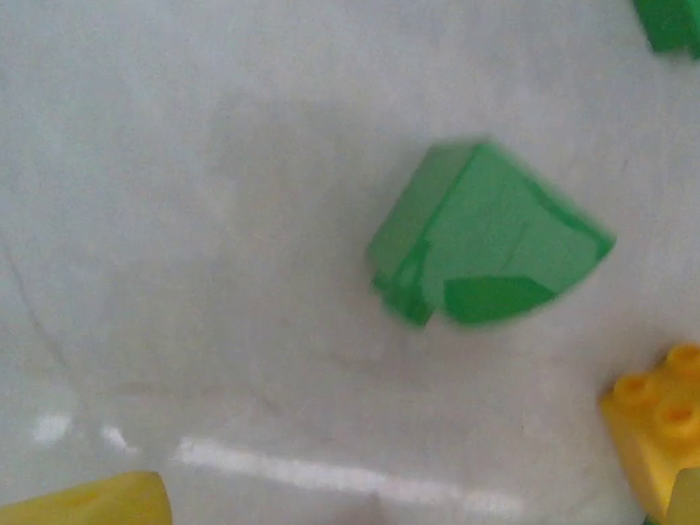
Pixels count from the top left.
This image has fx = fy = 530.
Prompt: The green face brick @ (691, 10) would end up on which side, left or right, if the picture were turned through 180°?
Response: Left.

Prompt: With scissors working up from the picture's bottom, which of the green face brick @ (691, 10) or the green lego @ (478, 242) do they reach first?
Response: The green lego.

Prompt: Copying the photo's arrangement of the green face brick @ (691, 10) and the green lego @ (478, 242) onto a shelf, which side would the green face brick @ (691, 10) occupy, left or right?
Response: Right.

